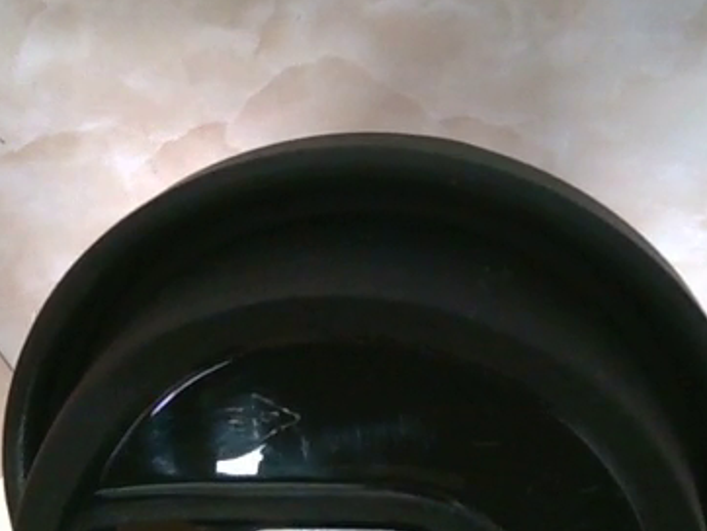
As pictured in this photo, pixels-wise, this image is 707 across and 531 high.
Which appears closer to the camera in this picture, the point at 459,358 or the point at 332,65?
the point at 459,358

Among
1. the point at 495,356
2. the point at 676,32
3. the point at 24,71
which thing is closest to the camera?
the point at 495,356

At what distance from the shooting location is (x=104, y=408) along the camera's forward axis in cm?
8.4

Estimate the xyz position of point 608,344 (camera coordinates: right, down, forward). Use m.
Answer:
(0.029, 0.009, 0.086)

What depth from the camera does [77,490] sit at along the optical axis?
0.09 meters

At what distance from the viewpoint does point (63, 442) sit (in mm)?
85

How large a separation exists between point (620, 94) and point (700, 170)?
0.085 ft

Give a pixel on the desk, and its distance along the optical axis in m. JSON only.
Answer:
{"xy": [543, 20], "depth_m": 0.170}

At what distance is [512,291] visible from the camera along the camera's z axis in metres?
0.08

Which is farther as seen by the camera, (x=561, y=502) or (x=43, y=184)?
(x=43, y=184)

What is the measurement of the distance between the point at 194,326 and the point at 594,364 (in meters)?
0.04

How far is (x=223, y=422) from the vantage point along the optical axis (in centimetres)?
8.7

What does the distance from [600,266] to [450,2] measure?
0.324ft

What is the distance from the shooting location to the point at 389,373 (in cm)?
8.2

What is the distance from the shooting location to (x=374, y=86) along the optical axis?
180mm

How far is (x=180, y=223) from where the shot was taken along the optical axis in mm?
96

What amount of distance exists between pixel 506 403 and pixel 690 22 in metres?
0.12

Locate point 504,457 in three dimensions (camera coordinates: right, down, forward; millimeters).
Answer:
(17, 21, 83)
